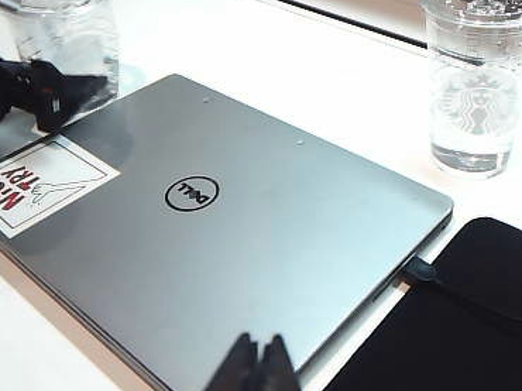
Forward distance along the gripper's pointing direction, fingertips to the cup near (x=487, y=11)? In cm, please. about 35.8 cm
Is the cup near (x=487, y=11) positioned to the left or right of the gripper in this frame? right
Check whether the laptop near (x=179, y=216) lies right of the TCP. no
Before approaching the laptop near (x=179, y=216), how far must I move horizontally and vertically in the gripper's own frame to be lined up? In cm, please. left: 10.3 cm, then down: 22.9 cm
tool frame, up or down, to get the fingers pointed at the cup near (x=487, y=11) down
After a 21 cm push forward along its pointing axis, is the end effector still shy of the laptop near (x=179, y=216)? yes
